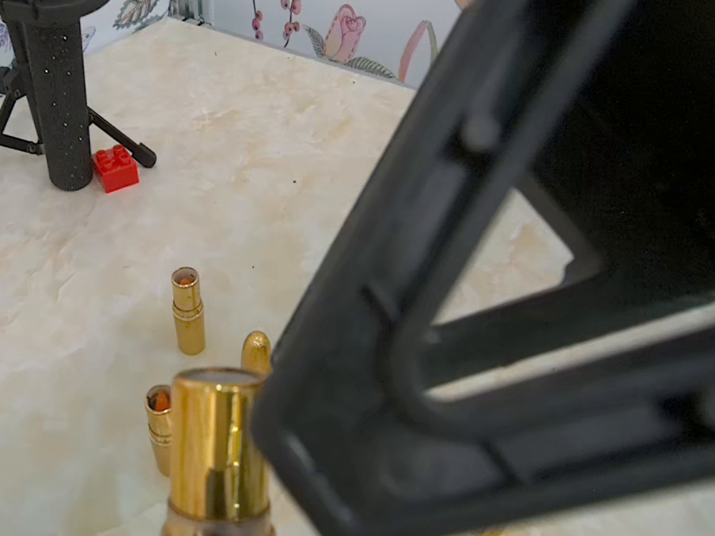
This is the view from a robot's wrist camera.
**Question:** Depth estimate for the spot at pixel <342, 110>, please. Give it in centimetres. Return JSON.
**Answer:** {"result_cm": 57.9}

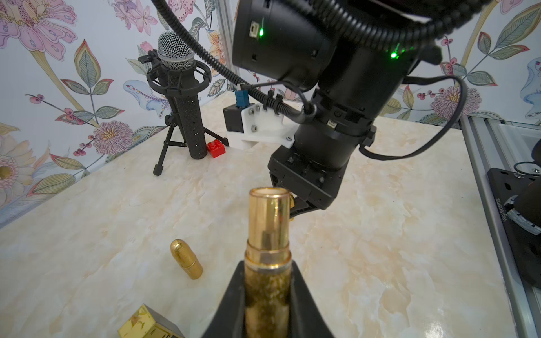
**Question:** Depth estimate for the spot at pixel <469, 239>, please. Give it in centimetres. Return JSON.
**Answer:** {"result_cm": 26.3}

